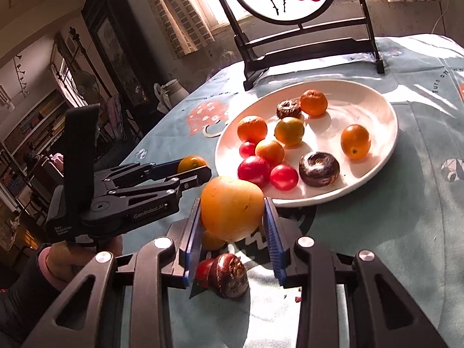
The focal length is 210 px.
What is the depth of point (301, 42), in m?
0.964
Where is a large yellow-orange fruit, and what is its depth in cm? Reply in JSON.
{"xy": [231, 204], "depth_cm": 10.3}
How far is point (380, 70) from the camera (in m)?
0.335
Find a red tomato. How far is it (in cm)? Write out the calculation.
Pixel: (283, 177)
Edge pixels: (270, 177), (298, 177)
Size in pixels = 298 - 270 = 28 px
Actual size: about 3.1 cm
Distance = focal length * actual size / size in pixels = 210 * 3.1 / 28 = 23.2 cm
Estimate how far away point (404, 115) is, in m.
0.219
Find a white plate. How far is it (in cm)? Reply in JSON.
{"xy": [354, 102], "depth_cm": 28.2}
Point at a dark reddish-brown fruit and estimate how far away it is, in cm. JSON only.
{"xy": [227, 275], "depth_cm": 14.8}
